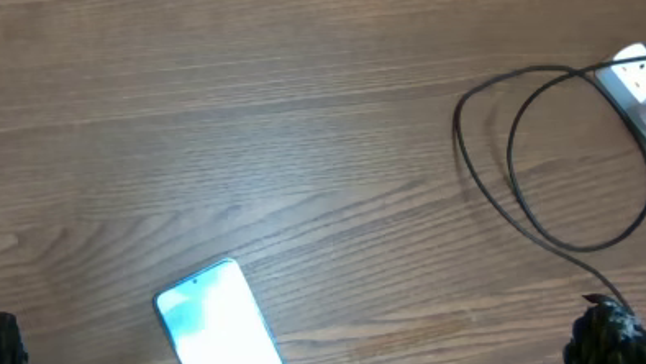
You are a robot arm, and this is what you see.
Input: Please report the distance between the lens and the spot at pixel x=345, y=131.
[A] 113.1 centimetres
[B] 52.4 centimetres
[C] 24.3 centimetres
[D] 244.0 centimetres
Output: [B] 52.4 centimetres
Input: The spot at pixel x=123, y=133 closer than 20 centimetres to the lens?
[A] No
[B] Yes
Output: [A] No
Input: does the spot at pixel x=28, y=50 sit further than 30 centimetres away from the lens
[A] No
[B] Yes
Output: [B] Yes
